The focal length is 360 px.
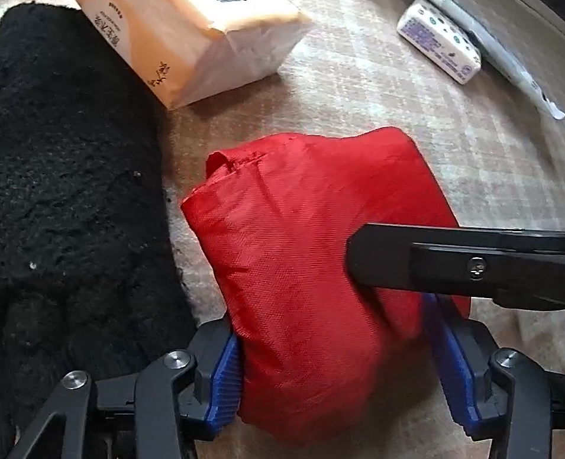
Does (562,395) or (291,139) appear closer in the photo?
(562,395)

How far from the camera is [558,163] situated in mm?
294

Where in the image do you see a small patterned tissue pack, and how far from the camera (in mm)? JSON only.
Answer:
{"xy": [439, 40], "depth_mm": 238}

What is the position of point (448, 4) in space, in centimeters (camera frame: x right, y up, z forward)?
(12.9, 18.2, 23.2)

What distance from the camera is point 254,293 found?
0.09m

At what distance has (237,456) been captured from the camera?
0.12 metres

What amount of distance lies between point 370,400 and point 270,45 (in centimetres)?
16.6

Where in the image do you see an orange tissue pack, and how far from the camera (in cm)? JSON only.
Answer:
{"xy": [185, 8], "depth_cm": 11.0}

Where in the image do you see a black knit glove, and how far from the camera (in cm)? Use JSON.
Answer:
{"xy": [31, 186], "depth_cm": 10.9}

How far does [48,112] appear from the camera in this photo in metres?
0.12

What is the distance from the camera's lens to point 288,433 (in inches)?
3.84

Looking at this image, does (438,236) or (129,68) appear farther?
(129,68)

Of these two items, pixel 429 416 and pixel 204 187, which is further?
pixel 429 416

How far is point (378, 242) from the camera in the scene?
0.10 m

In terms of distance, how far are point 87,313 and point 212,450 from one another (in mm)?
68

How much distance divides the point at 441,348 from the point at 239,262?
0.196ft

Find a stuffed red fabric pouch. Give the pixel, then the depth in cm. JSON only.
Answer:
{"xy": [315, 250], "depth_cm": 10.3}

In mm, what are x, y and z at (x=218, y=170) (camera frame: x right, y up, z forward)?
(-19, 17, 105)

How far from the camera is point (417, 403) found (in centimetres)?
15.5

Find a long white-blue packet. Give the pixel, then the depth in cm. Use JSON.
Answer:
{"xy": [468, 19], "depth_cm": 23.4}

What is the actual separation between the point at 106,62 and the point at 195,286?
0.342 feet

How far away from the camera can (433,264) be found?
3.43 inches
